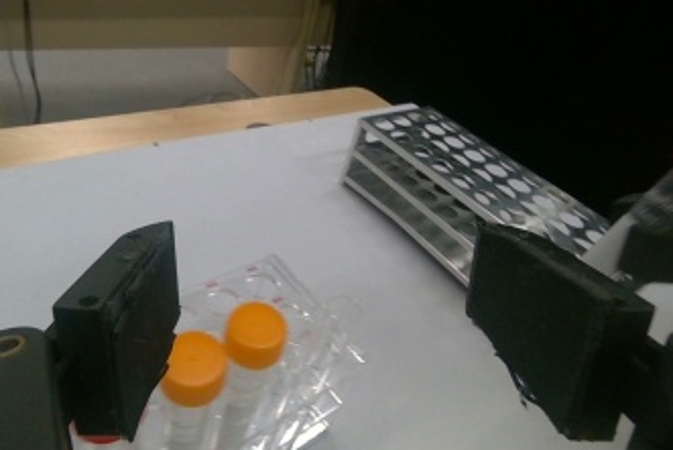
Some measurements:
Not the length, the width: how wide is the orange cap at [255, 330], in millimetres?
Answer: The width of the orange cap at [255, 330] is 19 millimetres.
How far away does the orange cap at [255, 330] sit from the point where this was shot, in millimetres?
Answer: Measured from the camera, the orange cap at [255, 330] is 145 millimetres away.
